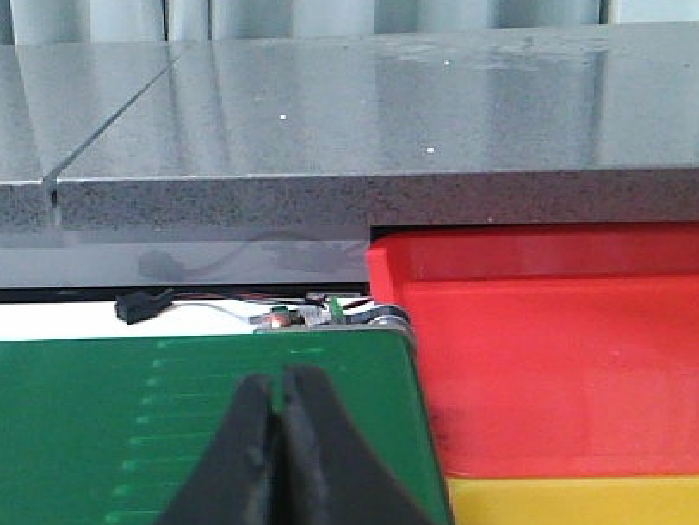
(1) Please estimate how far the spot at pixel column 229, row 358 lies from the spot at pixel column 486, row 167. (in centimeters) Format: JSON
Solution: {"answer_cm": 25.6}
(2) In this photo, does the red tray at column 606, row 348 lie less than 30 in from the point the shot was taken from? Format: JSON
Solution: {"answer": true}
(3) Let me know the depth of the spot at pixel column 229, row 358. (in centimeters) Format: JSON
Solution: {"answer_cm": 39.8}
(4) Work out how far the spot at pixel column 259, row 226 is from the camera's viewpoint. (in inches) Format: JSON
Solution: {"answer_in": 23.0}
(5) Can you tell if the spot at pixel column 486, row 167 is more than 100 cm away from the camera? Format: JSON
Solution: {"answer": false}
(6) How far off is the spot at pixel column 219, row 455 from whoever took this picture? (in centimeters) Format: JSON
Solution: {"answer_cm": 9.0}
